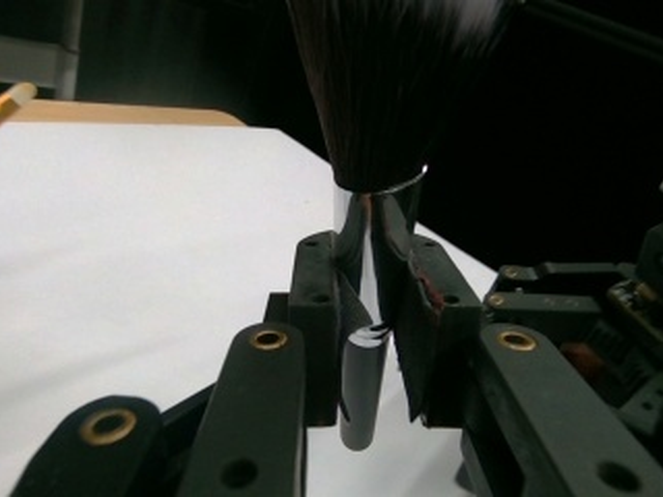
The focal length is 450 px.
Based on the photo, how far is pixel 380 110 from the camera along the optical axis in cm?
6.8

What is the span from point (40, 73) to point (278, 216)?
1.563 meters

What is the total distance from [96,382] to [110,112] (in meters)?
0.400

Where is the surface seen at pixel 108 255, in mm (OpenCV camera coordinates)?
(-138, 4, 275)

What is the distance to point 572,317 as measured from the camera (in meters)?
0.195

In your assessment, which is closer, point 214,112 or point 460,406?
point 460,406

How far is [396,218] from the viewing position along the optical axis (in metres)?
0.081

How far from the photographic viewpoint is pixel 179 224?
0.335m

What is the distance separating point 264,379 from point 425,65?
49 mm

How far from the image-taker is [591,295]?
20.9 cm

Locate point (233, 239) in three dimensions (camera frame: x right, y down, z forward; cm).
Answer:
(-7.7, -0.7, 34.9)

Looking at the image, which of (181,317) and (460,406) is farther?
(181,317)

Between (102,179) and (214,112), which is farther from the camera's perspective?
(214,112)

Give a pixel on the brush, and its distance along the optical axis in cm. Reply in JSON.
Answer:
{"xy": [369, 257], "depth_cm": 8.6}

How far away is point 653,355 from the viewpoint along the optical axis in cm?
17.6

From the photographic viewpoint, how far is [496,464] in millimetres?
68

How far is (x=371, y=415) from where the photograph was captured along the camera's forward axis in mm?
110

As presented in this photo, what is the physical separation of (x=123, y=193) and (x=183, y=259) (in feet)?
0.280
